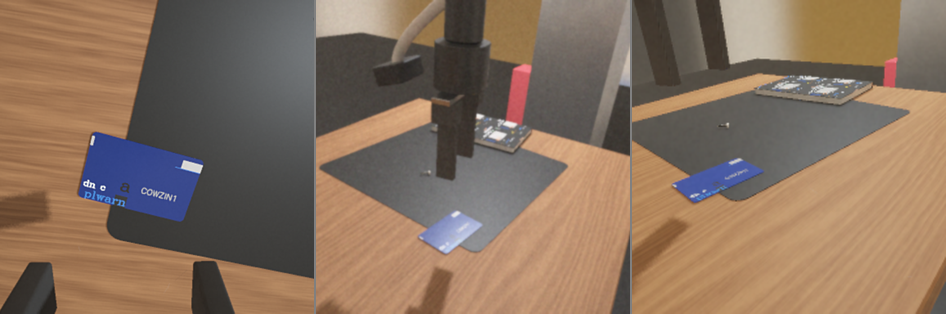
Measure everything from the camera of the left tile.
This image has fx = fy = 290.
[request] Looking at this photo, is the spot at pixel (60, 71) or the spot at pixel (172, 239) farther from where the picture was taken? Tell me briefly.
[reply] the spot at pixel (172, 239)
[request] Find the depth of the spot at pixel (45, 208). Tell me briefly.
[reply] Maybe 22.4 cm.
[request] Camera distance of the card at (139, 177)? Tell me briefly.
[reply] Looks like 21.9 cm.
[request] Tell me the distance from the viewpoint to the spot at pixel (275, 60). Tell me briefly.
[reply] Looks like 20.1 cm.
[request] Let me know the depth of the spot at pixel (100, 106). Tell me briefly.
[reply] Roughly 20.4 cm from the viewpoint.
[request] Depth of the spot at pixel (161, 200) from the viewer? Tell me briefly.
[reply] Estimated at 22.6 cm.
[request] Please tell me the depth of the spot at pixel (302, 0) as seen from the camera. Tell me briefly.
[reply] Its depth is about 19.1 cm.
